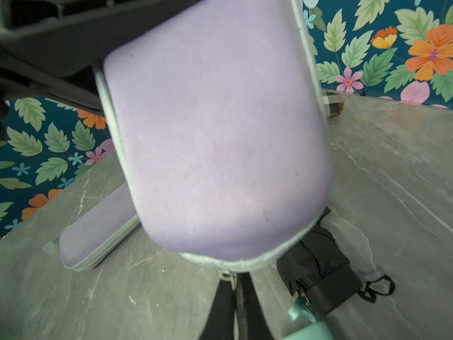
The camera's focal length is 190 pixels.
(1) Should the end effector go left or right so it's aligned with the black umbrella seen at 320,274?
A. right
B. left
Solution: A.
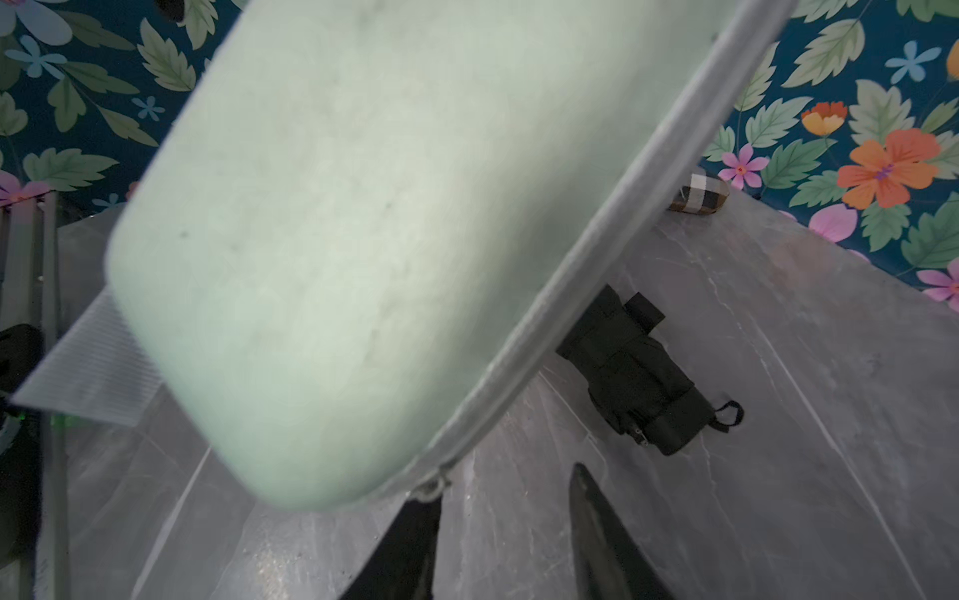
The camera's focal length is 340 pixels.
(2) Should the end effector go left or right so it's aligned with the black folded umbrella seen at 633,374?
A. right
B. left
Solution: A.
